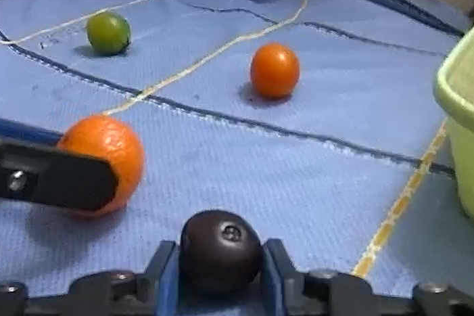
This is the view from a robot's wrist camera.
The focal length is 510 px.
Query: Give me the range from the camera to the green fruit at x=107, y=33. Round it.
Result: 34 cm.
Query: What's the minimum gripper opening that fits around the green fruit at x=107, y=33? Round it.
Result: 3 cm.
